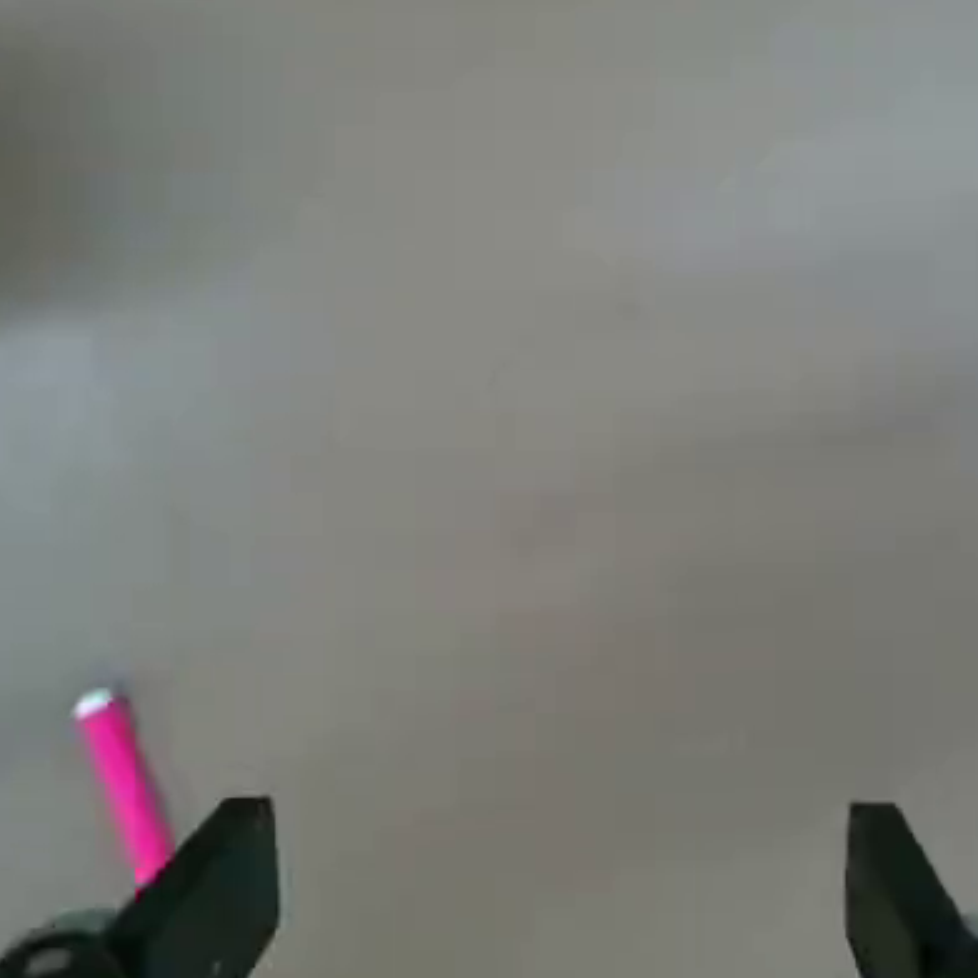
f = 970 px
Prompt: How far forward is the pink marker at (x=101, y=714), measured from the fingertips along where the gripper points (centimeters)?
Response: Ignoring sideways offset, the pink marker at (x=101, y=714) is ahead of the fingertips along the gripper's pointing direction by 26.3 cm.

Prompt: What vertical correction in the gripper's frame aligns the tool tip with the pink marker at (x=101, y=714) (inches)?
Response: The gripper's vertical error to the pink marker at (x=101, y=714), expressed in its own frame, is 3.1 in down.

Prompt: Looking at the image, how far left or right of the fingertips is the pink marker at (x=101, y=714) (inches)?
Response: For the fingers to line up with the pink marker at (x=101, y=714), the hand should shift 9.0 in to the left.

